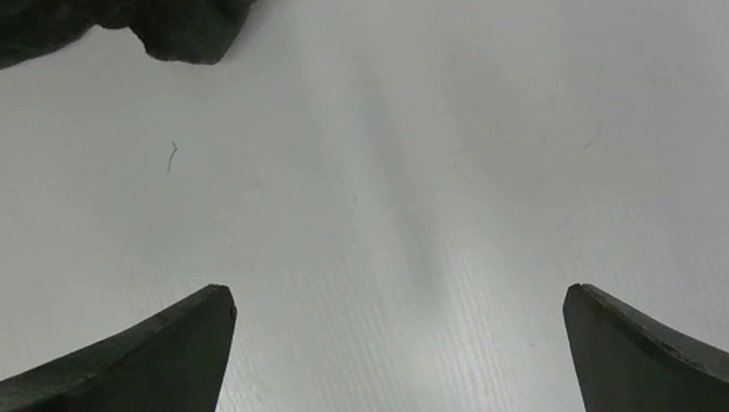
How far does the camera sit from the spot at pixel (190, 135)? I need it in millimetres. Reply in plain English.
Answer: Measured from the camera, the spot at pixel (190, 135) is 342 millimetres away.
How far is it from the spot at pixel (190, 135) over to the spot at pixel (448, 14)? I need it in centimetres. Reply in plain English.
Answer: A string stretched from the spot at pixel (190, 135) to the spot at pixel (448, 14) would measure 16.4 centimetres.
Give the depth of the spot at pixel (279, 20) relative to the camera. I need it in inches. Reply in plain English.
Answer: The range from the camera to the spot at pixel (279, 20) is 13.5 inches.
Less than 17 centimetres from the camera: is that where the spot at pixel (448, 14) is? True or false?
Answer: False.
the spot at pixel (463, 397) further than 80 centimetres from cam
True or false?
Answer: False.
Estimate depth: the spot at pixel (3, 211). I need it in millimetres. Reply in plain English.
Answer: The spot at pixel (3, 211) has a depth from the camera of 343 millimetres.
